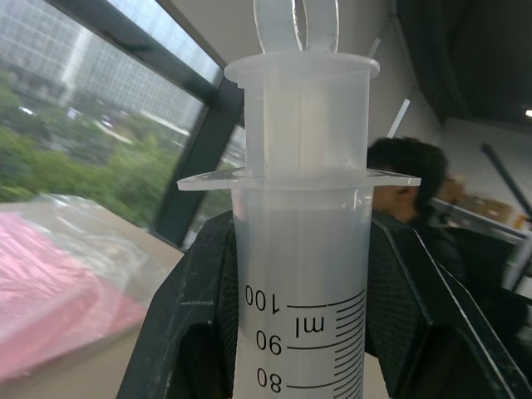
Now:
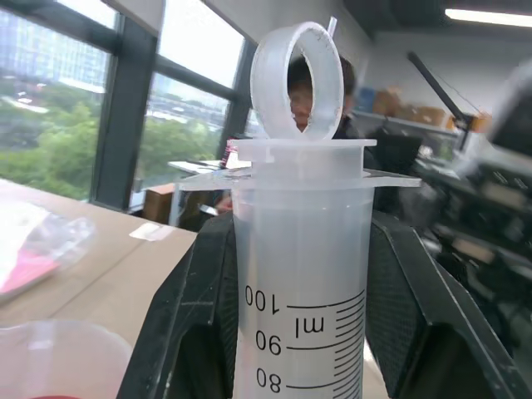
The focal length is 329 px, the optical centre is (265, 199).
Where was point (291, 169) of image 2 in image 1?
moved
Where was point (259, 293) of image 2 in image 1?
moved
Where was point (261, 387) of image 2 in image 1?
moved
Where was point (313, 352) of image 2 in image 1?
moved
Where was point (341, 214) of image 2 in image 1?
moved
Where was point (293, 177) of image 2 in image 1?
moved
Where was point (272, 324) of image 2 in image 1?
moved
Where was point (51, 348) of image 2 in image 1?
out of view
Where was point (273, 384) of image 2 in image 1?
moved
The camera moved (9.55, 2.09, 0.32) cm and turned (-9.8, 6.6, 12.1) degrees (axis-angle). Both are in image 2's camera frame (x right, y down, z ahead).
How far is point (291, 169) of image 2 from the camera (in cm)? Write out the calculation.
In image 1: it moved, so can't triangulate
Depth by eye ≈ 7.4 cm
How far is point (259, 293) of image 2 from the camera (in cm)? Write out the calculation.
In image 1: it moved, so can't triangulate
Depth by eye ≈ 8.0 cm
